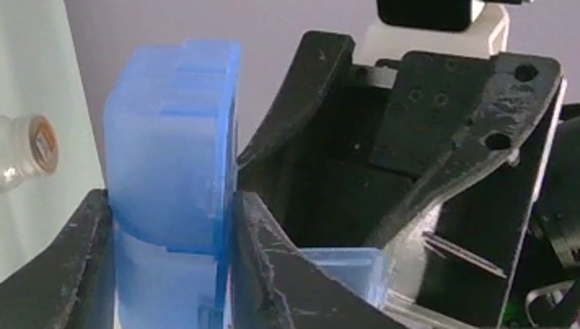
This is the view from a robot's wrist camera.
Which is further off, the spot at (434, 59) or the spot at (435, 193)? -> spot at (434, 59)
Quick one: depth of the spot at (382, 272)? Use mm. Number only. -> 199
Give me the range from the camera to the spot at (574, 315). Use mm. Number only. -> 353
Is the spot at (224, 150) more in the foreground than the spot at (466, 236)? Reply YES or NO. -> YES
